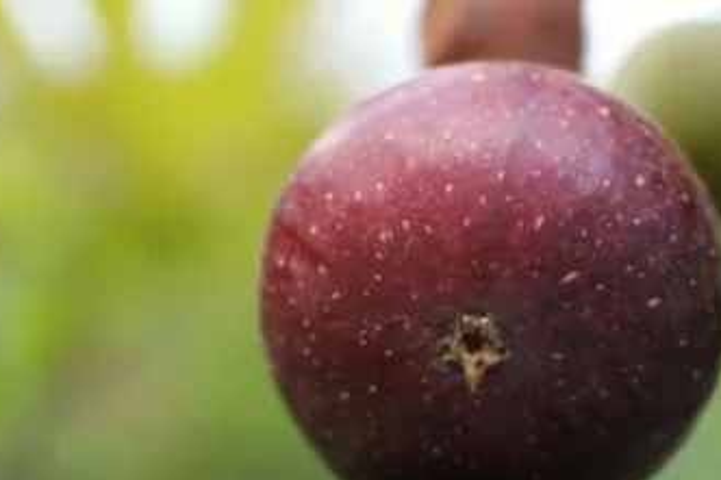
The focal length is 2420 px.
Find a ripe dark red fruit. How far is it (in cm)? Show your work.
Pixel: (496, 296)
Edges: (335, 122), (652, 470)
Apparent size = √((652 - 335)² + (470 - 122)²) = 471 px
Physical size ≈ 3.5 cm
Depth = focal length · physical size / apparent size = 2420 · 3.5 / 471 = 18.0 cm
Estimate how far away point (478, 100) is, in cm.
18.1
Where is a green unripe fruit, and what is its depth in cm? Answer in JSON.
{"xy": [715, 105], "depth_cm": 26.9}
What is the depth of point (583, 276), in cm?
17.8
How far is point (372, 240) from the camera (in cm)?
17.8
